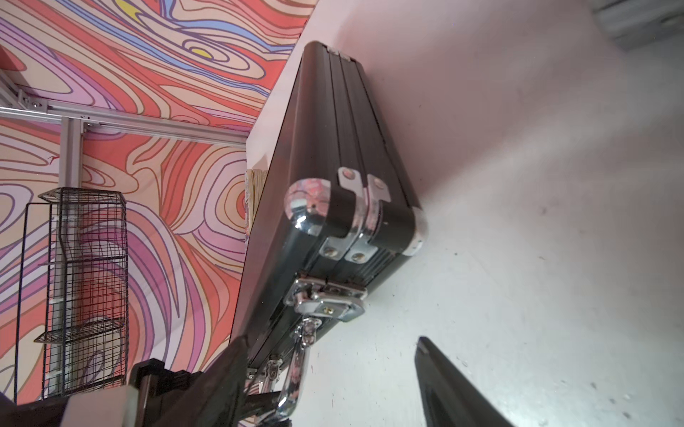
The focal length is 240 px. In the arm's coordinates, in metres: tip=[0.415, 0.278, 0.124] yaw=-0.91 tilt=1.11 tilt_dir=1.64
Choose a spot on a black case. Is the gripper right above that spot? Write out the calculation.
Black case: pixel (338, 228)
Spot straight below the gripper: (483, 305)
Error right in the image ≈ 0.004 m
Error up in the image ≈ 0.044 m
Image right, in the arm's axes = (cos(yaw), sin(yaw)) = (cos(-0.91), sin(-0.91)) = (0.614, -0.790)
Image up, in the arm's axes = (-sin(yaw), cos(yaw)) = (0.790, 0.614)
Move = error right · image right + error up · image up = 0.004 · (0.614, -0.790) + 0.044 · (0.790, 0.614) = (0.037, 0.024) m
Goal = tip + move = (0.415, 0.278) + (0.037, 0.024) = (0.452, 0.302) m
Distance to move = √(0.037² + 0.024²) = 0.044 m
Lined up (within 0.02 m)? 0.044 ≥ 0.02, so no
